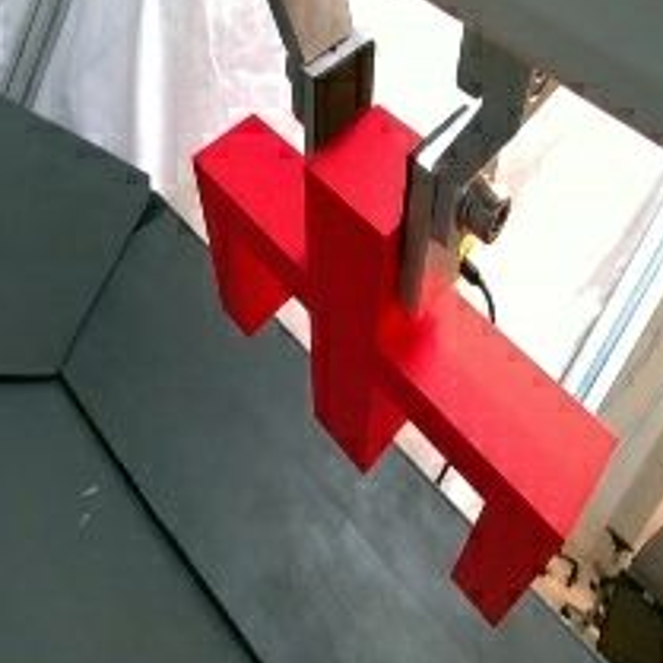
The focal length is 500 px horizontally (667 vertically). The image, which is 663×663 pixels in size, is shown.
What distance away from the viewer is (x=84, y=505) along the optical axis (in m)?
0.418

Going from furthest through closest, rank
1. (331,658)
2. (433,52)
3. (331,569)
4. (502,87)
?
(433,52) → (331,569) → (331,658) → (502,87)

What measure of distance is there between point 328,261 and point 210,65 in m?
0.664

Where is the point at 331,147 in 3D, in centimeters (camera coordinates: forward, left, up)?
(13.7, 0.0, 3.8)

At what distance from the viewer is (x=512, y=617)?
429mm

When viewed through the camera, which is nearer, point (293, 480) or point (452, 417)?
point (452, 417)

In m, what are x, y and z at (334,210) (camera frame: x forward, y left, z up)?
(0.134, -0.001, 0.024)

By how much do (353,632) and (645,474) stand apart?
2604mm

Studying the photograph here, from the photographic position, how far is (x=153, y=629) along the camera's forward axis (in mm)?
372

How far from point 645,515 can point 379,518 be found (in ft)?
8.463

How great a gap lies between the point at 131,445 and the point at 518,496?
43.3cm

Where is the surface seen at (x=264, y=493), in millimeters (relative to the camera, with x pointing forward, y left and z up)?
(467, 62, -114)

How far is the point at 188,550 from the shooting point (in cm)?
43.9

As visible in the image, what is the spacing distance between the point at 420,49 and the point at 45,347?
0.558 meters

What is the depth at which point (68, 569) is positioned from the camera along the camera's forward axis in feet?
1.196

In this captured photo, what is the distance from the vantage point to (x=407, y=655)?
1.339 ft

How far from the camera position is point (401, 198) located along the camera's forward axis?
5.14 inches

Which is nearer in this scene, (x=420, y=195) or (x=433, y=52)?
(x=420, y=195)

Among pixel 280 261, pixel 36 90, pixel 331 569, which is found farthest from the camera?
pixel 36 90

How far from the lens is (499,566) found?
15.0 centimetres

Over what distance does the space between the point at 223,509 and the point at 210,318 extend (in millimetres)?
171

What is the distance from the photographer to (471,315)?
0.153 meters

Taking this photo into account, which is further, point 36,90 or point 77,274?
point 36,90
